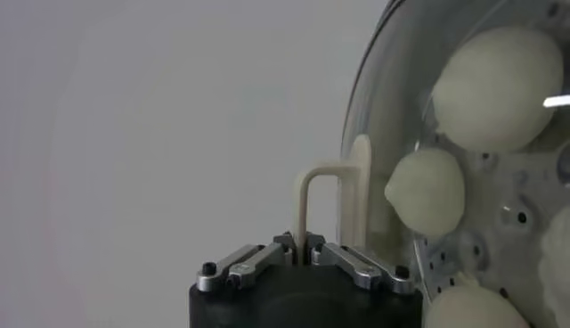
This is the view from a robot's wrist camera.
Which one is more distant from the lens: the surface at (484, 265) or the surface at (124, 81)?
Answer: The surface at (124, 81).
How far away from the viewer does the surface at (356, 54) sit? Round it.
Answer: 47 centimeters.
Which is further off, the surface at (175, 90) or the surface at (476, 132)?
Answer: The surface at (175, 90).
